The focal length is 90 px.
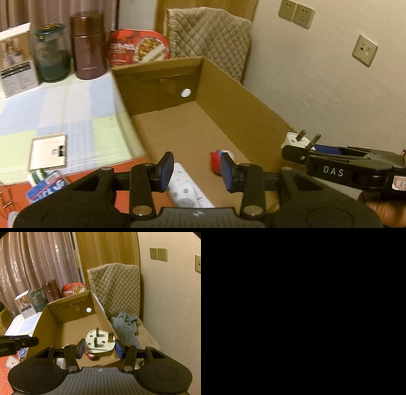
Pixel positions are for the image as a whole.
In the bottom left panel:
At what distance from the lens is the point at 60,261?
1.11 metres

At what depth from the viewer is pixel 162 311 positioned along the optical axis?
60.4 centimetres

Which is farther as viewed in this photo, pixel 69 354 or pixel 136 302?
pixel 136 302

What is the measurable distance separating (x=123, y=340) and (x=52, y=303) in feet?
1.59

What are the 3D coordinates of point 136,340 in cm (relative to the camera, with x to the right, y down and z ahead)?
(24.9, 14.5, 60.6)

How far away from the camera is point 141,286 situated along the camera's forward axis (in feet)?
2.58

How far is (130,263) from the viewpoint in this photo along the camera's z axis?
652 millimetres

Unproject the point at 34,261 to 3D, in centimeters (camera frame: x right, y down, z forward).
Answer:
(-101.8, -89.1, 99.2)

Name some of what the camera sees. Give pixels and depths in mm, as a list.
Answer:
- white three-pin plug (100, 343): 132 mm
- quilted chair (115, 287): 678 mm
- grey cloth (124, 322): 653 mm

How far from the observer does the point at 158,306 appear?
0.65m

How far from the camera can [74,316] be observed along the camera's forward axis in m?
0.44

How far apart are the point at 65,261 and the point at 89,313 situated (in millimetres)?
1209

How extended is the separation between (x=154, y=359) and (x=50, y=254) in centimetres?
161.6

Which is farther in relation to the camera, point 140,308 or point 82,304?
point 140,308

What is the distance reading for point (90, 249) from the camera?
0.53 metres

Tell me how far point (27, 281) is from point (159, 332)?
1.90 m

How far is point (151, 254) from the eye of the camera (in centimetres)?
49.1

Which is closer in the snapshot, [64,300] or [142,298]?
[64,300]
